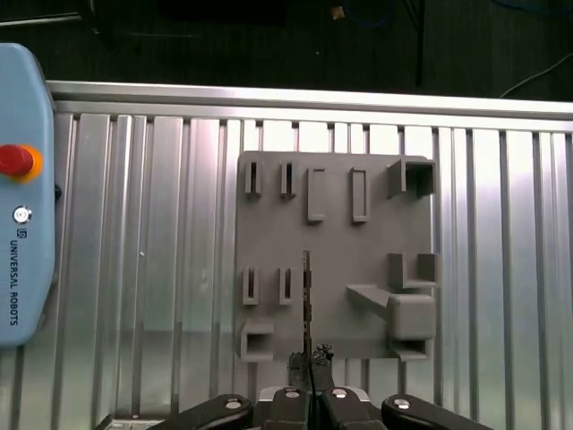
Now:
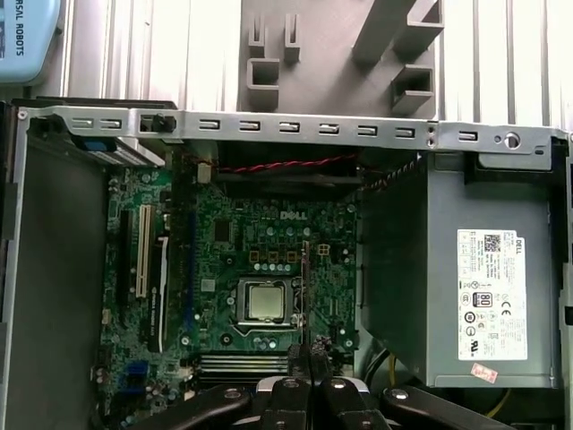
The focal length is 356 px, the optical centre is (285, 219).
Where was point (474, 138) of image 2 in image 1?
out of view
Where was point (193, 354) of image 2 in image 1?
out of view
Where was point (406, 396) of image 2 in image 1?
on the gripper
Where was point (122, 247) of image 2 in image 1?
out of view
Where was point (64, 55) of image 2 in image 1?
[58, 298]
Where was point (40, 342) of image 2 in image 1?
out of view
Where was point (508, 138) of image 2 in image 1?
out of view
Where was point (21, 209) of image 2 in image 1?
out of view
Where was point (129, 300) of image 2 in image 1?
out of view
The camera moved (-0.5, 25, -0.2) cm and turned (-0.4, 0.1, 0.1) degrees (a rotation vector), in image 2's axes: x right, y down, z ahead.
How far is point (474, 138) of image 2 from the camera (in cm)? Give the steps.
Match in image 1: out of view, so can't triangulate
Estimated depth ≈ 20.4 cm
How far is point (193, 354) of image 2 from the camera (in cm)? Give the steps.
Match in image 1: out of view, so can't triangulate
Estimated depth ≈ 33.8 cm
